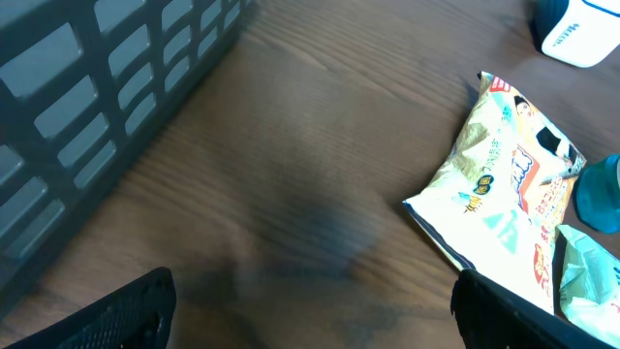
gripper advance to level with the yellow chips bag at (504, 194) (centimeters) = 11
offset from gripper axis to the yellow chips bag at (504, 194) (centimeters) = right 13; down 3
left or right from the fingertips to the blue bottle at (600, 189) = right
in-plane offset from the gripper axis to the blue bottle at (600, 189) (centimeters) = right 25; down 6
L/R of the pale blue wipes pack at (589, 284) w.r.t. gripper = right
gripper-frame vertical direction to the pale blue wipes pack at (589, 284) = down
